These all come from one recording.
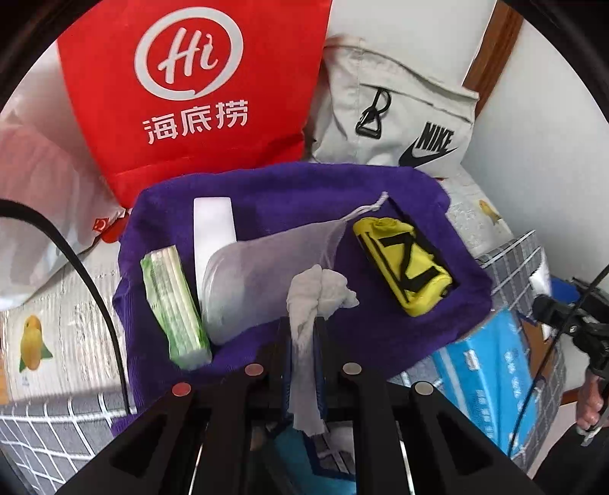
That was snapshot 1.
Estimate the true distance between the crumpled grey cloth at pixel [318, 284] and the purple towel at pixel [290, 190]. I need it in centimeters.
13.9cm
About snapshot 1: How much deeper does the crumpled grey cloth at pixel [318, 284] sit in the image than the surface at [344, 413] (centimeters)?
6.7cm
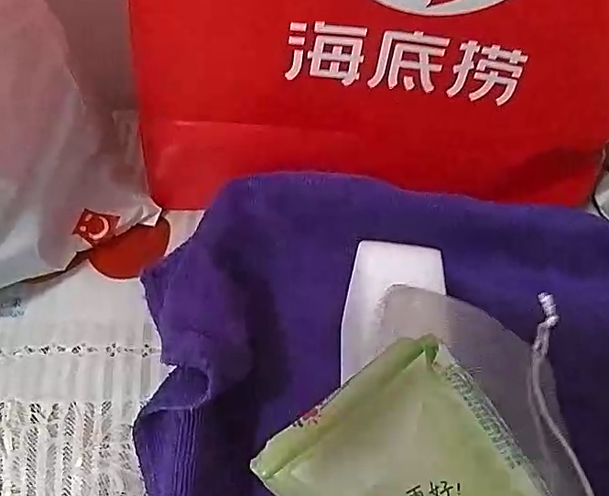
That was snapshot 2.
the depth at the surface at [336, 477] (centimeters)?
10.5cm
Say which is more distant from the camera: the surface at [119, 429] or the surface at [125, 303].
the surface at [125, 303]
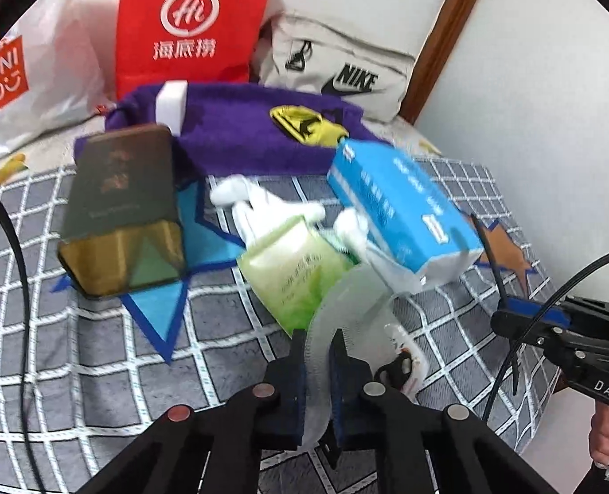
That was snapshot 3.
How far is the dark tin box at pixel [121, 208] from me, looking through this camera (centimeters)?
12.4cm
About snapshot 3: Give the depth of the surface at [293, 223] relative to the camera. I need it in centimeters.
17.0cm
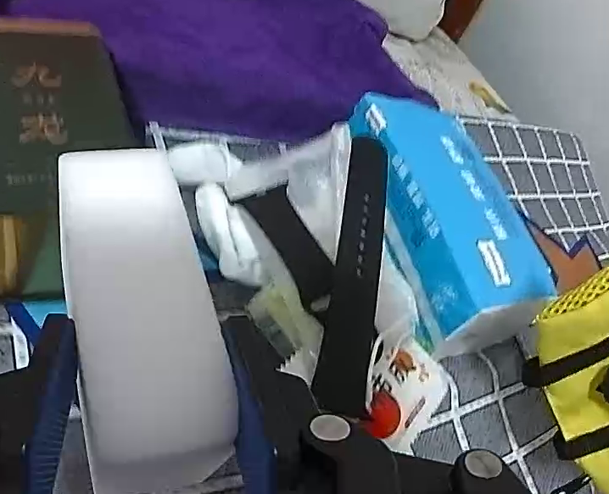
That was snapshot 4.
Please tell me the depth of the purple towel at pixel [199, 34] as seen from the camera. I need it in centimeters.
36.6cm
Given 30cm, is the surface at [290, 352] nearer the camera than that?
yes
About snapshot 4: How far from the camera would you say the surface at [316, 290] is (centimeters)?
21.3cm
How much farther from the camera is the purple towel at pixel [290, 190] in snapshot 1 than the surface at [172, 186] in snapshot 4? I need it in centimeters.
11.4cm
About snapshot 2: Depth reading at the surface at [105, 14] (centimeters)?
23.0cm
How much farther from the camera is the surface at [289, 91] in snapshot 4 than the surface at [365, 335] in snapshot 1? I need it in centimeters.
12.6cm
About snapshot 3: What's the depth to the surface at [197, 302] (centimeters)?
16.7cm
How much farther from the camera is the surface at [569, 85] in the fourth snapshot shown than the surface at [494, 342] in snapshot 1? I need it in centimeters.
54.0cm
